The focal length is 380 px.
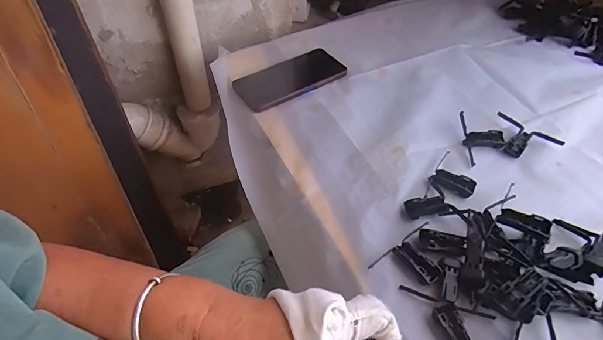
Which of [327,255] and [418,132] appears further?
[418,132]

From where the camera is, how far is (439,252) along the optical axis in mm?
379

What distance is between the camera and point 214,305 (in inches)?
9.92

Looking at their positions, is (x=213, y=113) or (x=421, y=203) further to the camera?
(x=213, y=113)

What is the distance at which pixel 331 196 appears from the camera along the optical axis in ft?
1.419

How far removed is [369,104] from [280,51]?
0.187 m

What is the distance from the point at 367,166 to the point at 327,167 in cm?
4.9

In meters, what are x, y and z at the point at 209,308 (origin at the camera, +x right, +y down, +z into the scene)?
(-0.060, 0.090, 0.250)

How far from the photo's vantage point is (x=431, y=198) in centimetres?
41.9

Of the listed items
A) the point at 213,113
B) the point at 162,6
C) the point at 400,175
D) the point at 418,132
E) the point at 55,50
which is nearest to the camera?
the point at 400,175

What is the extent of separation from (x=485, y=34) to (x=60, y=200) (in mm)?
790

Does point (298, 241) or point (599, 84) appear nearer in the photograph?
point (298, 241)

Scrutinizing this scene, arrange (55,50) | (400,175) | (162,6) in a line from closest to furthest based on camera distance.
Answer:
(400,175) → (55,50) → (162,6)

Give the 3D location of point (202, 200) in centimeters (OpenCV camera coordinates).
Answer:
(-26.2, 8.2, 101.3)

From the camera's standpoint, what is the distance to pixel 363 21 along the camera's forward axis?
68.1 cm

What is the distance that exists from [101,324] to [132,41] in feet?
1.763

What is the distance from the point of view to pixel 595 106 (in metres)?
0.525

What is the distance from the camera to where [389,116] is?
1.695 ft

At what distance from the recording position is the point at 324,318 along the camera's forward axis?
22.0 centimetres

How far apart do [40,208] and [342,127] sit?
52.3 centimetres

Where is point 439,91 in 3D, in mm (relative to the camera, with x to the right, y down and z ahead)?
(199, -112, 546)

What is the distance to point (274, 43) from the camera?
2.123ft

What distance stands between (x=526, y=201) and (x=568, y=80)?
0.261 m
